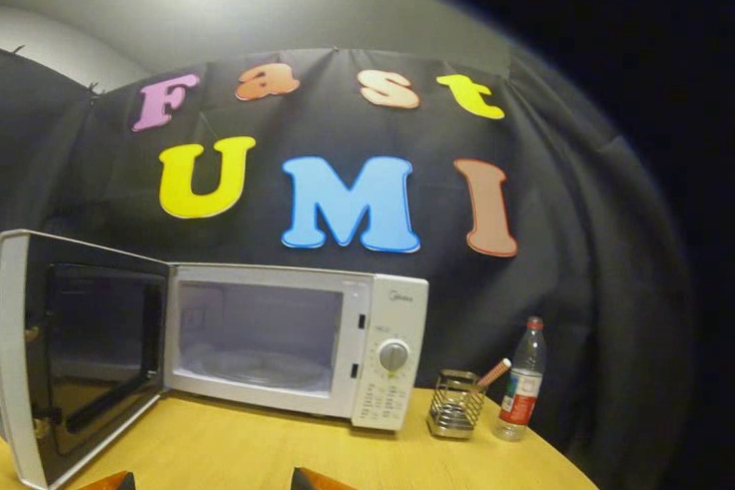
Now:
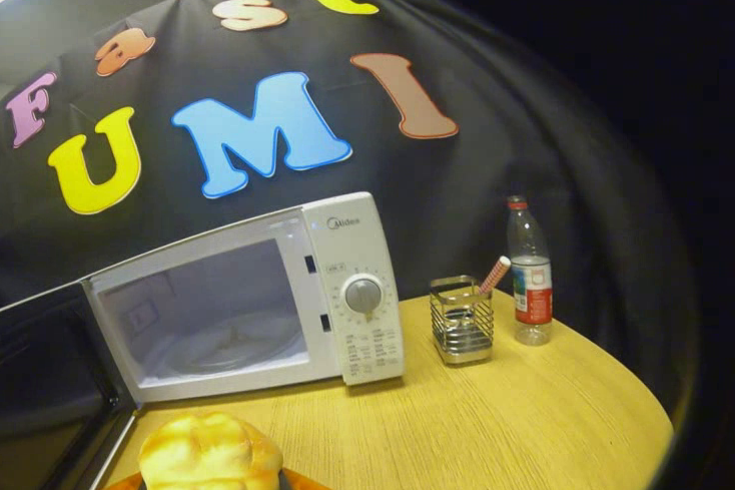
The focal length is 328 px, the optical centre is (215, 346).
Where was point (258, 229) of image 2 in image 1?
[332, 281]
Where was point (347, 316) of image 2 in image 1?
[375, 368]
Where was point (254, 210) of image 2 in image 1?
[328, 266]
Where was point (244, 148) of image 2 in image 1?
[332, 214]
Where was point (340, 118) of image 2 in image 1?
[422, 215]
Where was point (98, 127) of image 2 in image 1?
[218, 145]
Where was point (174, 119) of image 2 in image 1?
[285, 165]
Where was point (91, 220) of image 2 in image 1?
[172, 223]
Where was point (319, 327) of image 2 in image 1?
[348, 373]
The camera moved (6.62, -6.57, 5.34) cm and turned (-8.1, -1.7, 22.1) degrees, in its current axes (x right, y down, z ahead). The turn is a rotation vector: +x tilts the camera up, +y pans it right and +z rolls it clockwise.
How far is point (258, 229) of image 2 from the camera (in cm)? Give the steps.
Same point in image 1: (332, 281)
Lens distortion: too large to triangulate
Depth ~ 32.7 cm
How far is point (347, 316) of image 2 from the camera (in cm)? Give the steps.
Same point in image 1: (375, 368)
Lens distortion: too large to triangulate
Depth ~ 32.7 cm
